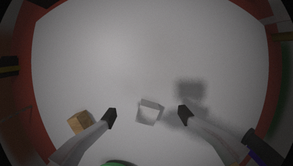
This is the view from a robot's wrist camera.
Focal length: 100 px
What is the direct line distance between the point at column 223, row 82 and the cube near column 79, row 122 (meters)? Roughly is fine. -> 0.32 m
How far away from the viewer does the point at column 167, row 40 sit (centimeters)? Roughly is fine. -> 17 cm
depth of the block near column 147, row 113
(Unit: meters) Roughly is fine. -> 0.16 m
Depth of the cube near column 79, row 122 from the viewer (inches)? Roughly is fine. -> 6 in
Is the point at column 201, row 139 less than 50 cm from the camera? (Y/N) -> Y
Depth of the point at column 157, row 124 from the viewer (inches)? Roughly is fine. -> 8 in
